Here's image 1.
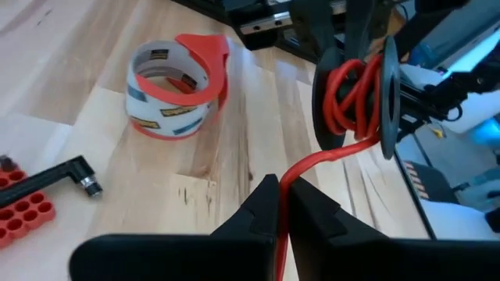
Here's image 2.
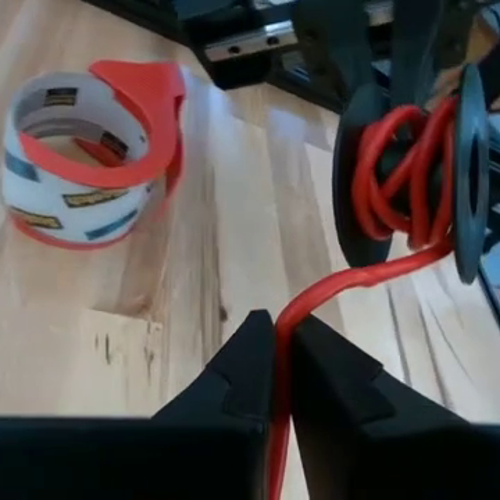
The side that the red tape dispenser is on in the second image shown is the left.
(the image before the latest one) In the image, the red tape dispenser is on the left.
